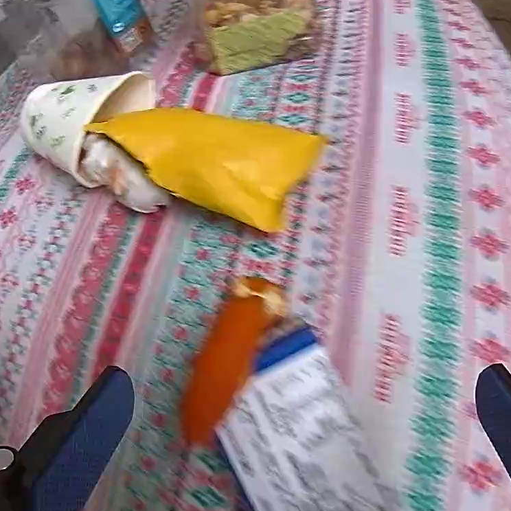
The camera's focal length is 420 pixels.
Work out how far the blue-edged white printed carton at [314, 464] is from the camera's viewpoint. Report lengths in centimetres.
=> That's 15.0 centimetres.
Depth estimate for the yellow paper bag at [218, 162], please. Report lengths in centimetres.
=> Somewhere near 21.5 centimetres.
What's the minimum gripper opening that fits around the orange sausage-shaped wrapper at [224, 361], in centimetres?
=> 2.3 centimetres, roughly.
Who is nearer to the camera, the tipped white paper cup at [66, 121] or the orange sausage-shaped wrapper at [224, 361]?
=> The orange sausage-shaped wrapper is closer to the camera.
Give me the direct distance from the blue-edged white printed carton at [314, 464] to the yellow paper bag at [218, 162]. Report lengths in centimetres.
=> I'd say 15.4 centimetres.
